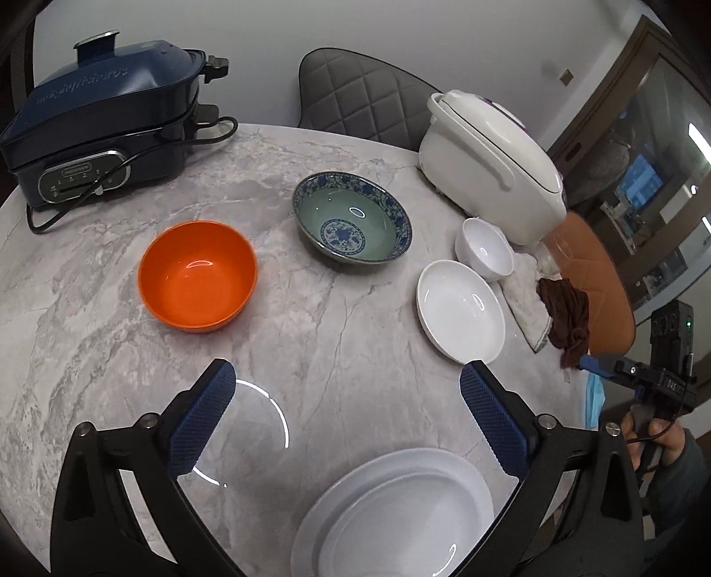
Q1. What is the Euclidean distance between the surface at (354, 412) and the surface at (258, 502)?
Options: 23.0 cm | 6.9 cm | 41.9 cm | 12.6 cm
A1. 12.6 cm

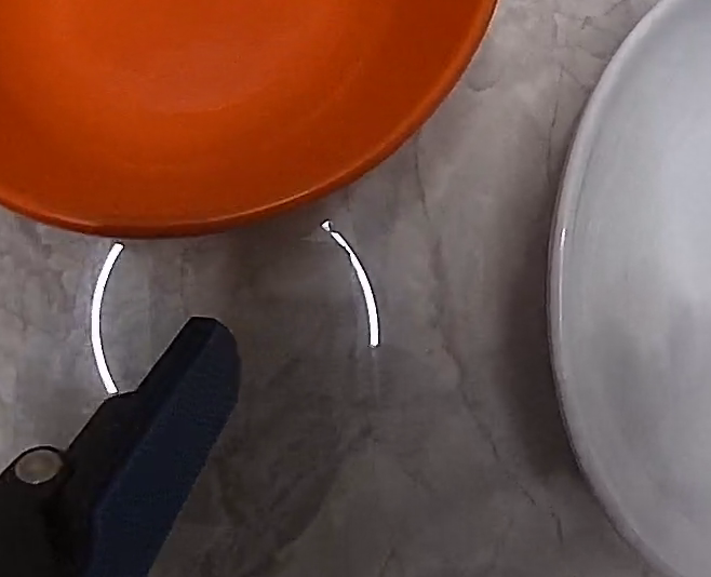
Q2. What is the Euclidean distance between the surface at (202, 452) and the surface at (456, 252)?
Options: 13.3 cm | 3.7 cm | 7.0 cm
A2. 7.0 cm

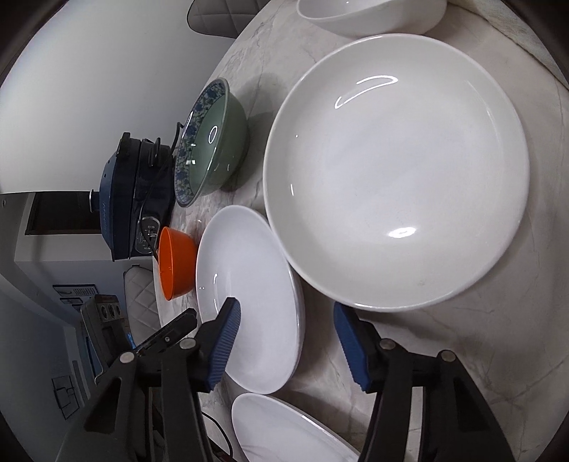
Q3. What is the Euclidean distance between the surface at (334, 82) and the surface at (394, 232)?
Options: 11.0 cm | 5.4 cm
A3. 11.0 cm

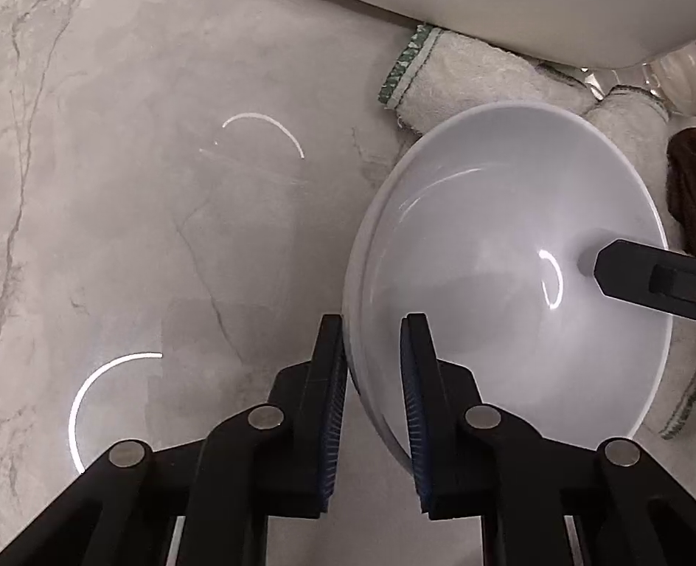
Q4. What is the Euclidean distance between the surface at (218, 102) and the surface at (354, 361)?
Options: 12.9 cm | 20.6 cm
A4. 12.9 cm

